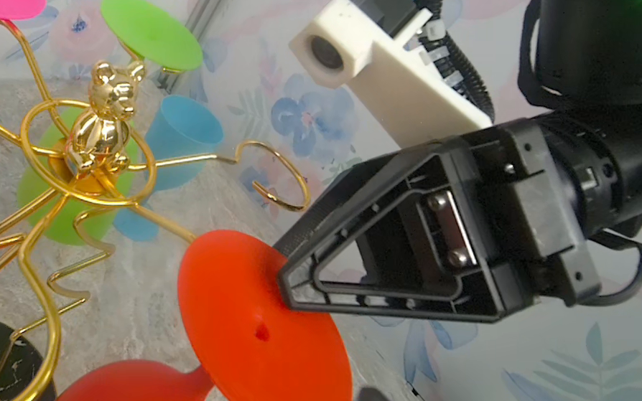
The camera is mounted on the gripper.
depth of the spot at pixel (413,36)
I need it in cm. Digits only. 23.8
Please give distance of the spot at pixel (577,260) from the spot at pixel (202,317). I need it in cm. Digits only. 13.8
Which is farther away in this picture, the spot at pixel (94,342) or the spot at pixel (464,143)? spot at pixel (94,342)
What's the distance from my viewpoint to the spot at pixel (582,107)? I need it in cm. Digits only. 25.8
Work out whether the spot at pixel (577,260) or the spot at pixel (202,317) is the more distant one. spot at pixel (577,260)
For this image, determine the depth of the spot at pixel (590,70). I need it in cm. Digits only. 24.3
